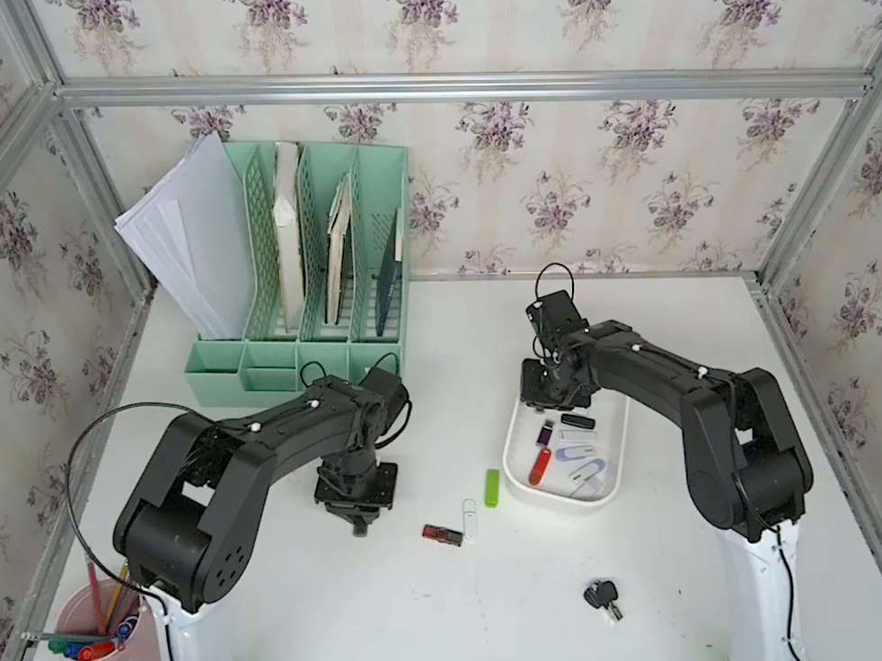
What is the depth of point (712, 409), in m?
0.58
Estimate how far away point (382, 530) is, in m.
0.92
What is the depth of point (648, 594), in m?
0.86
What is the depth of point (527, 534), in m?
0.91
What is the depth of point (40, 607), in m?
0.90
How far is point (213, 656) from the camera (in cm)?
59.0
